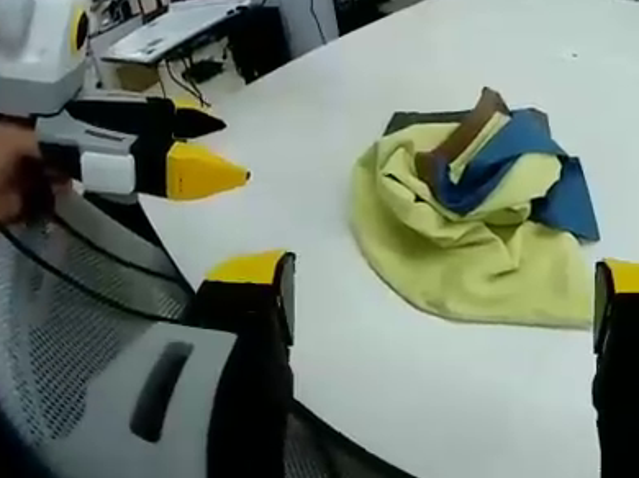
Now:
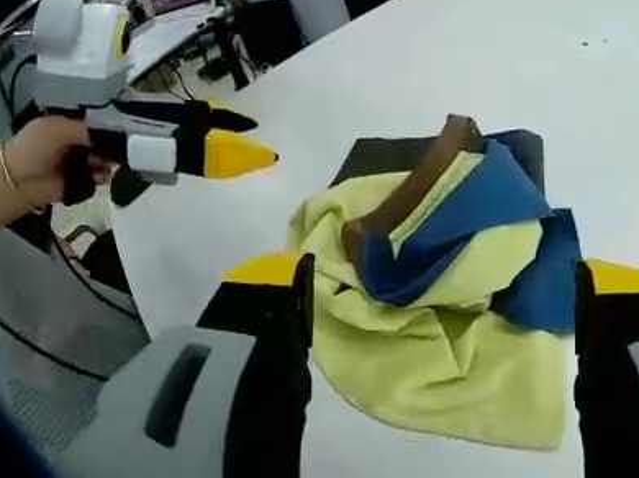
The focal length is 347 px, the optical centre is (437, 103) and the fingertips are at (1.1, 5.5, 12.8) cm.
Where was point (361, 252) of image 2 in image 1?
[435, 170]
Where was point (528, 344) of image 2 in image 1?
[559, 245]
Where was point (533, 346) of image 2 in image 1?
[562, 246]
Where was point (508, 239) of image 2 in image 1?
[541, 162]
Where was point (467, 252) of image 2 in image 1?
[515, 169]
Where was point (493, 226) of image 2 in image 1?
[532, 152]
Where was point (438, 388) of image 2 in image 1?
[496, 280]
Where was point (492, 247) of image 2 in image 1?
[531, 166]
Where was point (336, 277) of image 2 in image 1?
[415, 190]
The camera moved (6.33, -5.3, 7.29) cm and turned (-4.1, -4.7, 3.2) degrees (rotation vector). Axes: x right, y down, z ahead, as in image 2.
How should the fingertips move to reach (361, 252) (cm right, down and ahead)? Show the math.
Same point in image 1: (435, 170)
Lens distortion: too large to triangulate
Depth ≈ 17.6 cm
Right of the camera ≈ -4.2 cm
Down from the camera ≈ 8.3 cm
From the fingertips = (right, down, depth) - fingertips = (-4.2, 8.3, 17.6) - (1.1, 5.5, 12.8) = (-5.3, 2.8, 4.8) cm
Between the fingers? no
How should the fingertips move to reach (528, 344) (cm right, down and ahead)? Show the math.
Same point in image 1: (559, 245)
Lens distortion: too large to triangulate
Depth ≈ 15.3 cm
Right of the camera ≈ 5.1 cm
Down from the camera ≈ 13.3 cm
From the fingertips = (right, down, depth) - fingertips = (5.1, 13.3, 15.3) - (1.1, 5.5, 12.8) = (4.0, 7.8, 2.5) cm
Between the fingers? no
